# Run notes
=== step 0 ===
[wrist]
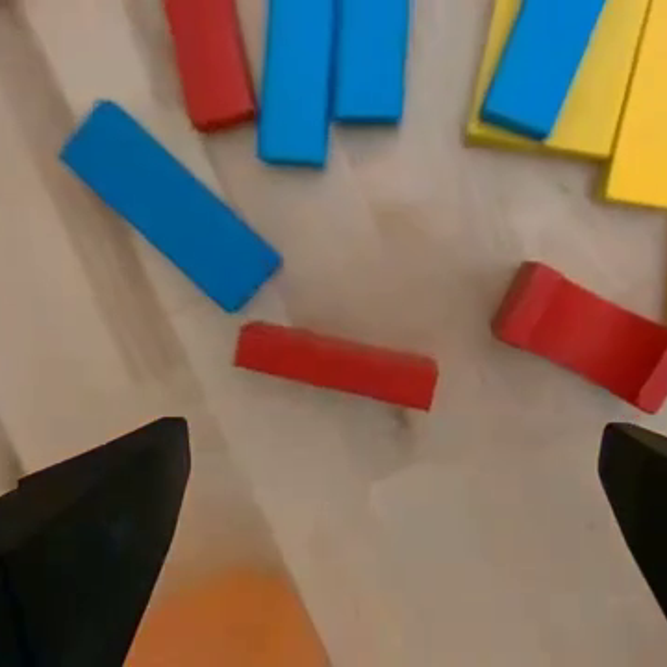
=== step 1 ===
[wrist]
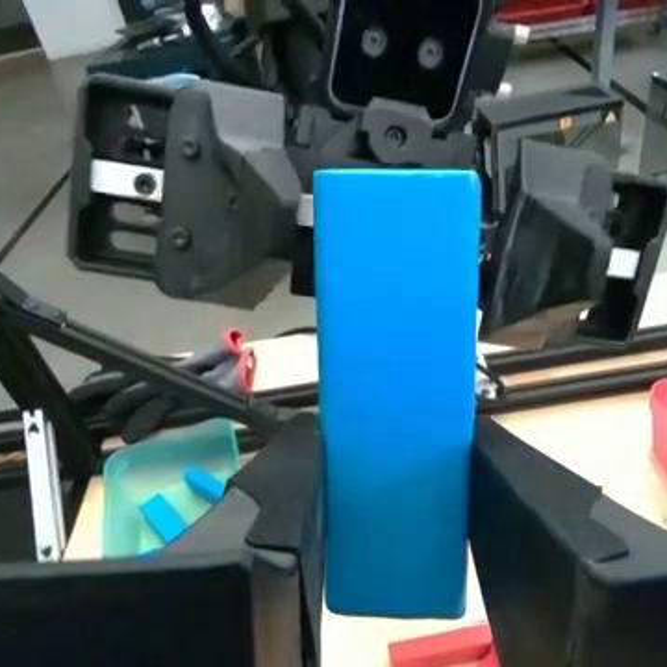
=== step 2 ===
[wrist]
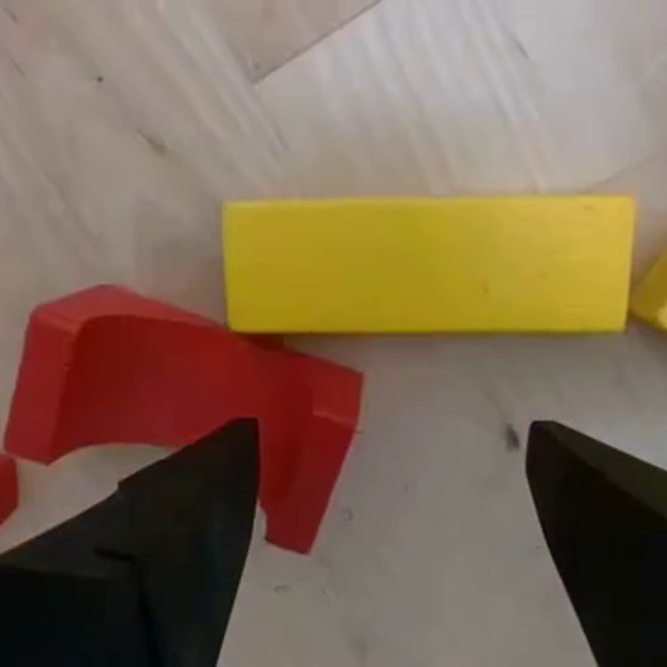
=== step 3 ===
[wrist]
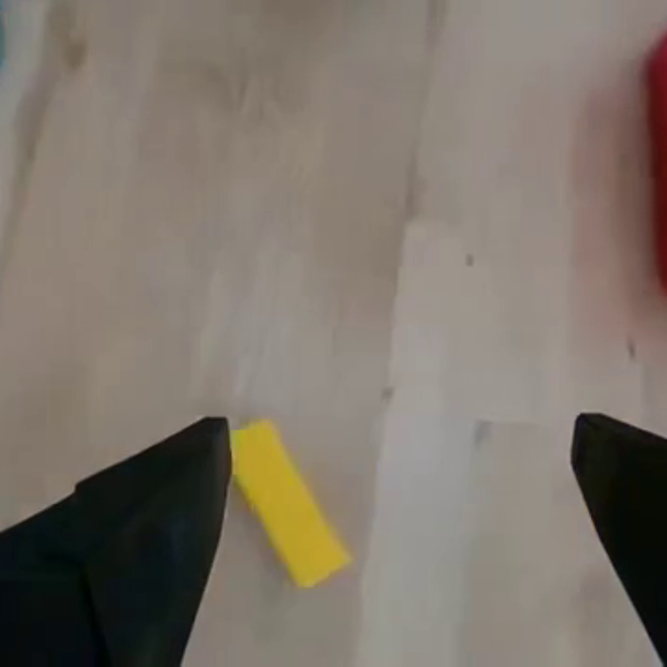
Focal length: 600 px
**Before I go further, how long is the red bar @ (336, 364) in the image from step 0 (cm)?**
7.5 cm.

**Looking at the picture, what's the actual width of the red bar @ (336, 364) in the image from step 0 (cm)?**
2.0 cm.

